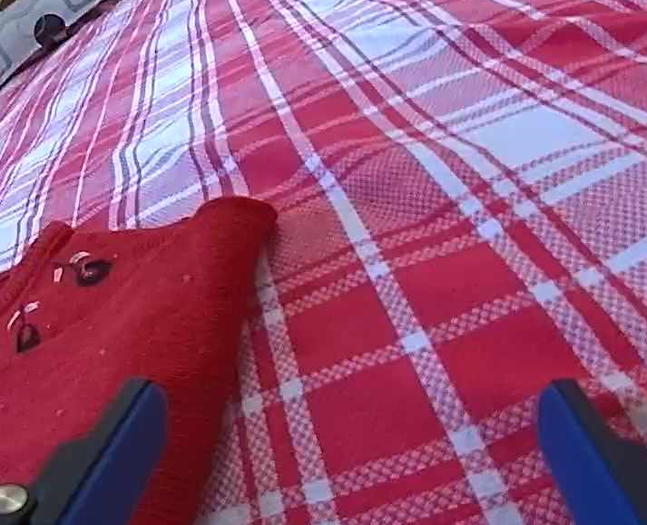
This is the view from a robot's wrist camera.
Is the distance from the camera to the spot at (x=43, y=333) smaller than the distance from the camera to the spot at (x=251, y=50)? yes
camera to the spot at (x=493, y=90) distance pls ~9.9 inches
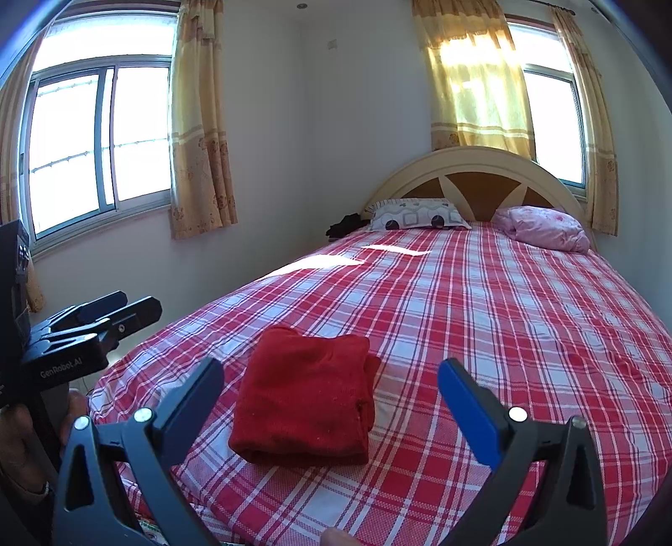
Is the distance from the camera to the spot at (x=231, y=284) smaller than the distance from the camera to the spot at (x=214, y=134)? no
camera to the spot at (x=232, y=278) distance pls ~65.5 inches
